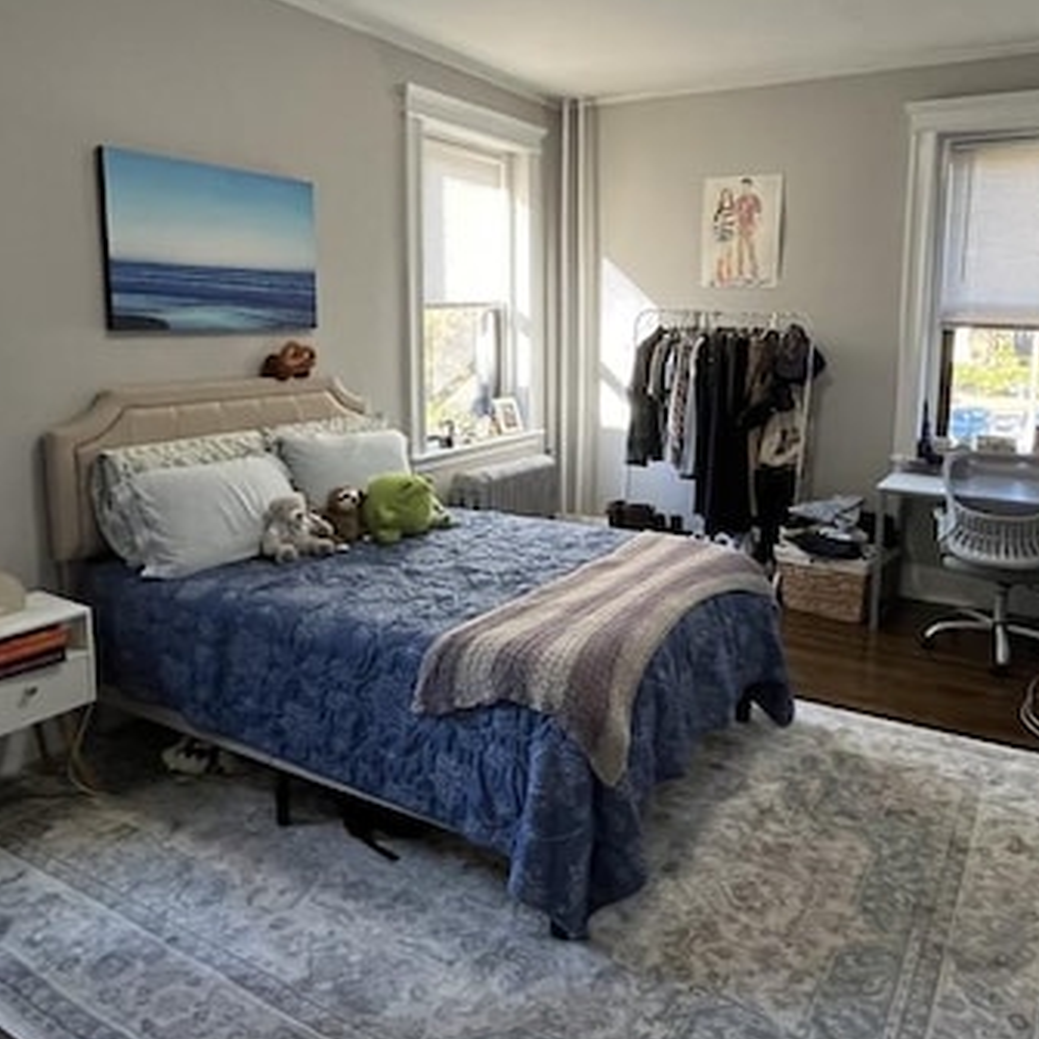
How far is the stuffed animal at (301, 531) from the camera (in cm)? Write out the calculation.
Opposite edges: (259, 543), (343, 543)
Physical size ~ 27.8 cm
Size in the image = 343 - 259 = 84 px
Focal length ~ 890 px
Depth = focal length * physical size / size in the image = 890 * 27.8 / 84 = 294.5 cm
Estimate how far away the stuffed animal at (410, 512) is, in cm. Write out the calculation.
Opposite edges: (359, 514), (450, 514)
Physical size ~ 32.9 cm
Size in the image = 450 - 359 = 91 px
Depth = focal length * physical size / size in the image = 890 * 32.9 / 91 = 321.8 cm
